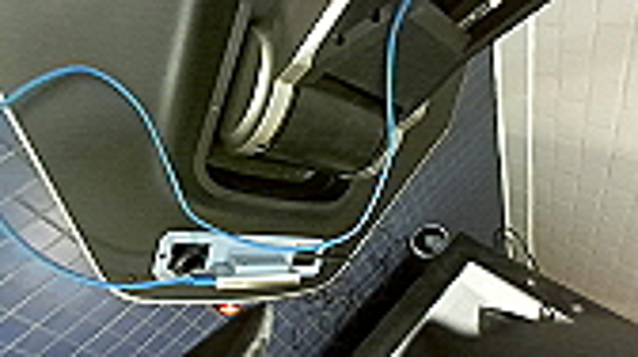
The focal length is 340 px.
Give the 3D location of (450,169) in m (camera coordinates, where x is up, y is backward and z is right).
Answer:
(0.067, -1.215, 0.488)

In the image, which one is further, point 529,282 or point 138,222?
point 529,282

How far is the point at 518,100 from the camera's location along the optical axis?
1.15 metres

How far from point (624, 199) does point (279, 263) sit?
1.29 m

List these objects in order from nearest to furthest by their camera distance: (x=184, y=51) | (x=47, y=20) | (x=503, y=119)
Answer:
(x=47, y=20) < (x=184, y=51) < (x=503, y=119)

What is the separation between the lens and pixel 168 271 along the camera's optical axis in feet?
1.18

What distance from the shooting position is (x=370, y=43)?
10.34 inches

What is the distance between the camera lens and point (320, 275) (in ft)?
1.63

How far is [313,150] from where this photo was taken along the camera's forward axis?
0.33 metres

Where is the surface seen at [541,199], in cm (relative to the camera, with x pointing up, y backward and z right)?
(-4.8, -140.3, 94.4)

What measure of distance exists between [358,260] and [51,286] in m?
0.79

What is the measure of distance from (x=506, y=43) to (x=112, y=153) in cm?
114.1

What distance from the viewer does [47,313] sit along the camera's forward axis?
64.5 centimetres

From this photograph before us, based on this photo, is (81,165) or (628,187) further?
(628,187)

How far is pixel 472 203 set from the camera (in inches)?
55.24

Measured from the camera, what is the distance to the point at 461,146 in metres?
1.20

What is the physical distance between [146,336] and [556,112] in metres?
1.33

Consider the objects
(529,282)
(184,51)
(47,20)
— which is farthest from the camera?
(529,282)

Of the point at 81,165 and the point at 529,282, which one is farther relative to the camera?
the point at 529,282

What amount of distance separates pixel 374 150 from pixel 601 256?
1.54 meters

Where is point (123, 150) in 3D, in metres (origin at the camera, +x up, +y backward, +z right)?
(0.034, -0.308, -0.172)

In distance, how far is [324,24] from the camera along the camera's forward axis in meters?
0.25

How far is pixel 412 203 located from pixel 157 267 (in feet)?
3.12
